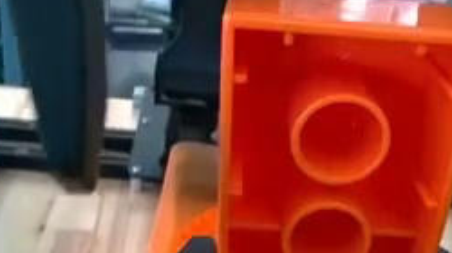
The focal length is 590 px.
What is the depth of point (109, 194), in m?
0.613
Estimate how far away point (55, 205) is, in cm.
58.5
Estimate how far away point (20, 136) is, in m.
0.654
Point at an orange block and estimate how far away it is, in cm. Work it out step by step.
Position in the image: (339, 196)
Edges: (219, 197), (449, 206)
Size in the image = √((449 - 219)² + (206 - 197)²) = 230 px
Actual size ≈ 3.2 cm
Distance from the camera = focal length · actual size / size in the image = 590 · 3.2 / 230 = 8.2 cm
